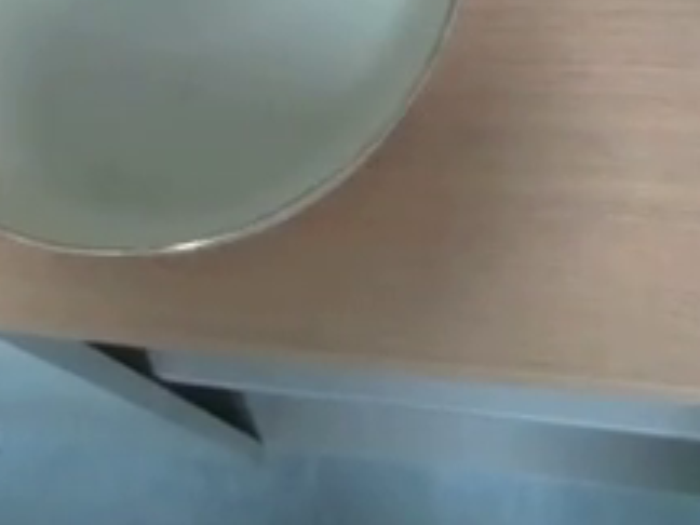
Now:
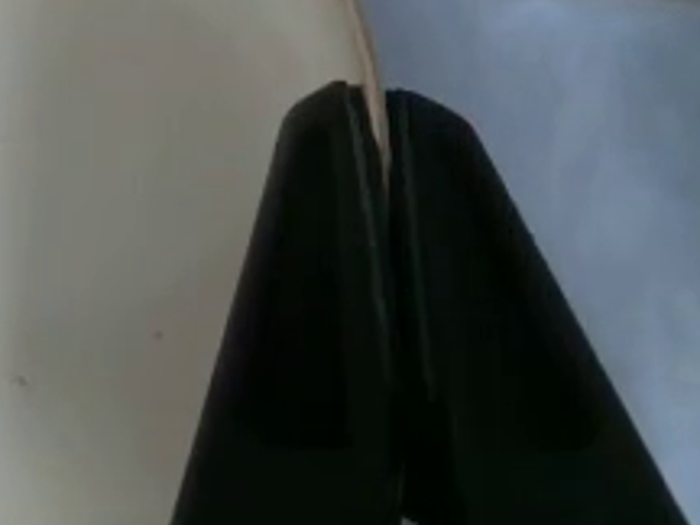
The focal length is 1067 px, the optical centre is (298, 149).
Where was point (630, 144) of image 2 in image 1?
out of view
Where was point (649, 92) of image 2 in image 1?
out of view
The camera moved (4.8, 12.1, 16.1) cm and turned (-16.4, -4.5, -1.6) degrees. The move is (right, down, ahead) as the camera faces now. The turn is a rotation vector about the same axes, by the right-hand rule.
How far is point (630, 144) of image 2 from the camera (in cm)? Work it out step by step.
In image 1: out of view, so can't triangulate
Depth: about 81.5 cm
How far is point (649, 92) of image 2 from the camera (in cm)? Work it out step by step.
In image 1: out of view, so can't triangulate
Depth: about 81.6 cm
